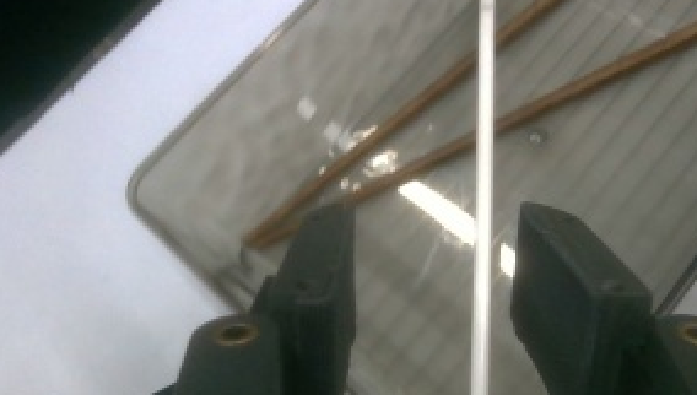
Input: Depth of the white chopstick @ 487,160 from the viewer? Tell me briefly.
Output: The depth is 227 mm.
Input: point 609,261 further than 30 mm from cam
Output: yes
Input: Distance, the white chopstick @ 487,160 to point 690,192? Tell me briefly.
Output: Roughly 81 mm in a straight line.
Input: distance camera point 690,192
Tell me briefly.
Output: Approximately 201 mm.
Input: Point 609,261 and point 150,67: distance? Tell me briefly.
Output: Estimated: 297 mm.
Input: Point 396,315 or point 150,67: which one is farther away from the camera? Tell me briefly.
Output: My answer is point 150,67.
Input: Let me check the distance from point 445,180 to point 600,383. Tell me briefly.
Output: Just about 171 mm.
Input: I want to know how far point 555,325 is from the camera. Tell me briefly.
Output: 77 mm, roughly.
